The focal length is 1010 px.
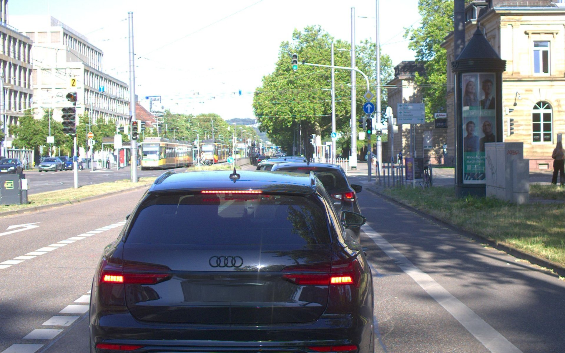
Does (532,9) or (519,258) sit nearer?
(519,258)

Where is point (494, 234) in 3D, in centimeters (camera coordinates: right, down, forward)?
(400, 115, 1884)

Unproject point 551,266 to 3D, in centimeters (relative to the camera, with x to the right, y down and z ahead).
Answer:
(383, 132, 1426)

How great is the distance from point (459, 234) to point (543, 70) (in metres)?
46.4

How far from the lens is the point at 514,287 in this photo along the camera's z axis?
12198 mm

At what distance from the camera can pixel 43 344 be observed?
8.29m

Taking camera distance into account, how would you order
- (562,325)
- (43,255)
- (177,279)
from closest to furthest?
(177,279), (562,325), (43,255)

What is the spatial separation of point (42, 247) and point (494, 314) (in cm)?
902

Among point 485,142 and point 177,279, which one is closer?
point 177,279

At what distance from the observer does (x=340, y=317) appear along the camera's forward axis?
591 centimetres

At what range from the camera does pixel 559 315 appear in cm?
998

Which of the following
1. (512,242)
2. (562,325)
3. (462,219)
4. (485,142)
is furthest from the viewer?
(485,142)

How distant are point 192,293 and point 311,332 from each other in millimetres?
734

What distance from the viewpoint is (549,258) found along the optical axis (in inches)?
580

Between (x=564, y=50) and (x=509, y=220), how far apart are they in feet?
151

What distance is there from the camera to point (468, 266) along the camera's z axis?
1459 centimetres

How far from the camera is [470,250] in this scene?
1707 centimetres

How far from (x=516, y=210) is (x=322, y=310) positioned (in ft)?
62.2

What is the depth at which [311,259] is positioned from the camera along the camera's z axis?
19.5 feet

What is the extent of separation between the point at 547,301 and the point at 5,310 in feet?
18.7

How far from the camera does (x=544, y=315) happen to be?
396 inches

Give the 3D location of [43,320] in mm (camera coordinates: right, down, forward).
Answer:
(-2217, 1368, 9417)

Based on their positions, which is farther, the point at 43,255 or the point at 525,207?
the point at 525,207
